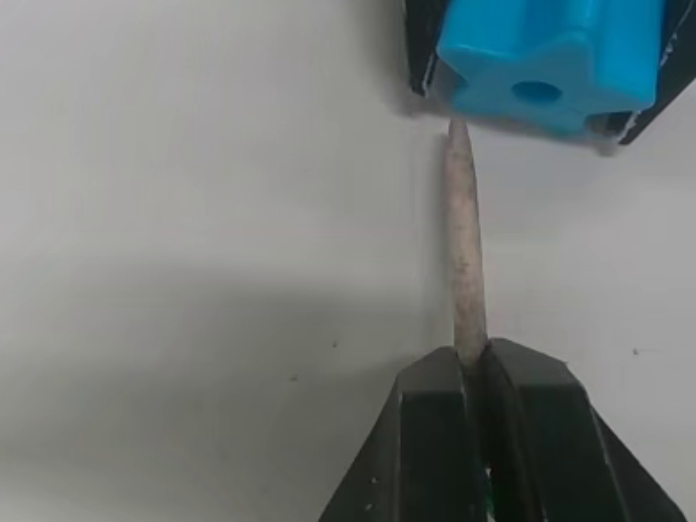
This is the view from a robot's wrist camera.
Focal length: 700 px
If you stretched a string from the spot at pixel (627, 339) straight to the spot at pixel (424, 63), how long would it be?
Answer:
Around 5.5 cm.
Tell me which of the spot at pixel (387, 116) and the spot at pixel (554, 13) sits nearer to the lens.
Answer:
It looks like the spot at pixel (554, 13) is nearer.
Can you tell if the spot at pixel (627, 339) is more than 6 cm away from the camera?
Answer:
yes
What is the distance between the spot at pixel (554, 13) and the spot at pixel (387, 116), measured point to point?
Answer:
About 3.4 cm apart.
How much distance separates the camera from the spot at pixel (18, 494)?
Answer:
Looks like 10.5 cm.
